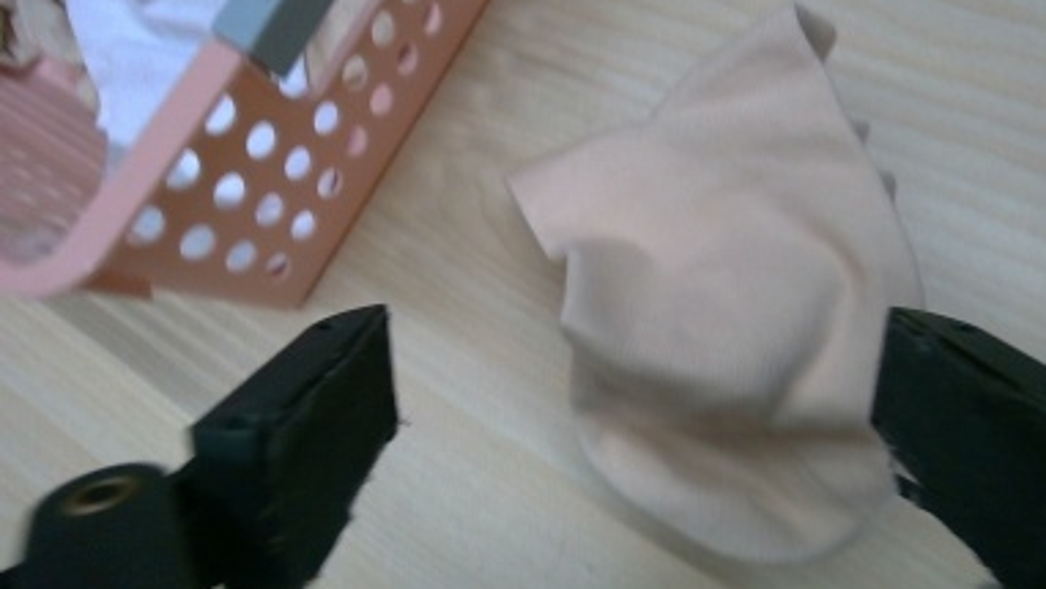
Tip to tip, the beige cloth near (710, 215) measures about 13.1 centimetres.
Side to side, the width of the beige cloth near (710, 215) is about 9.2 centimetres.
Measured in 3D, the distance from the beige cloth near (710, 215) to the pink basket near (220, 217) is 12.7 centimetres.
